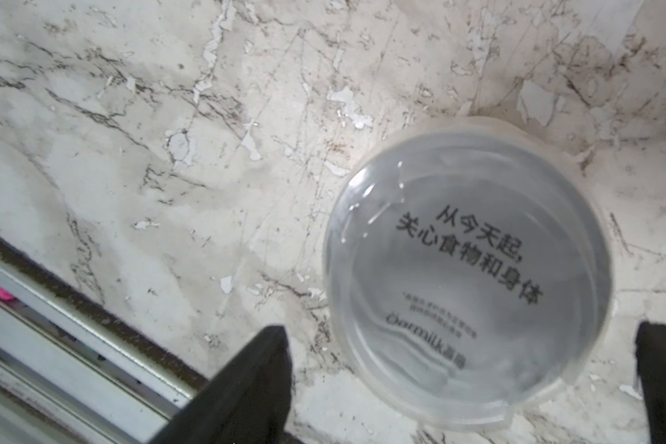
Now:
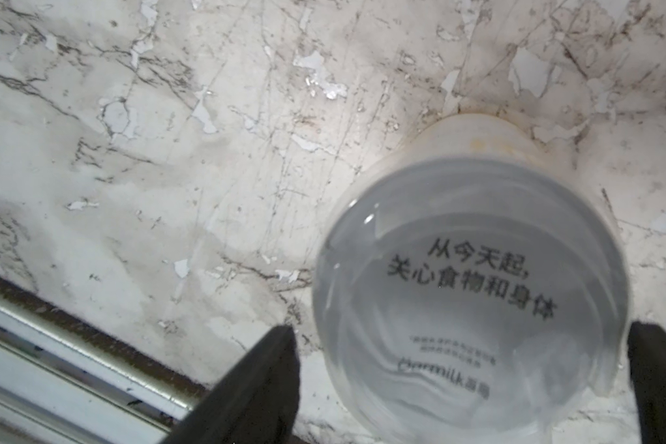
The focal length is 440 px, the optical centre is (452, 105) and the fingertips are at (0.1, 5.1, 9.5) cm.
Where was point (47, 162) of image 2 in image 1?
[120, 186]
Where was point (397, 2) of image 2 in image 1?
[416, 42]
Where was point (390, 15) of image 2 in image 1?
[410, 53]
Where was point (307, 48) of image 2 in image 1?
[339, 84]
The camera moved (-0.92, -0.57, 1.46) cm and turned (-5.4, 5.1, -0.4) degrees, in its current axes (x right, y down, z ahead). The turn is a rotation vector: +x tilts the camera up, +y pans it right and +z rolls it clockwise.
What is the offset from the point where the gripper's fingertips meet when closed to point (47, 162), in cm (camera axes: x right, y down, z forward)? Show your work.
Match in image 1: (120, 186)
Lens distortion: small, but non-square pixels can throw off triangulation
Estimated depth ≈ 15.9 cm
Right of the camera ≈ -14.7 cm
Down from the camera ≈ 1.9 cm
Offset = (right, down, depth) − fingertips = (-14.7, 1.9, 15.9) − (0.1, 5.1, 9.5) = (-14.8, -3.2, 6.4) cm
If I closed now, would that point be between the fingertips? no
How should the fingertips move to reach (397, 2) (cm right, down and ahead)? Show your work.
Match in image 1: (416, 42)
Lens distortion: small
Without the rotation = (416, 42) rotated by (5.4, -5.1, 0.4) degrees = (376, -2)
Disparity in x = 376 − 397 = -21 px
Pixels from centre = 376 − 452 = -76 px
Depth = (focal length × move right − pixels from centre × move ahead) / disparity = (440 × (-0.92) − (-76) × 1.46) / (-21) = (-404.8 − (-110.96)) / (-21) = -293.84 / (-21) = 14.0 cm
Right of the camera ≈ -1.8 cm
Down from the camera ≈ -3.1 cm
Offset = (right, down, depth) − fingertips = (-1.8, -3.1, 14.0) − (0.1, 5.1, 9.5) = (-1.9, -8.2, 4.5) cm
If I closed now, would that point be between the fingertips? no
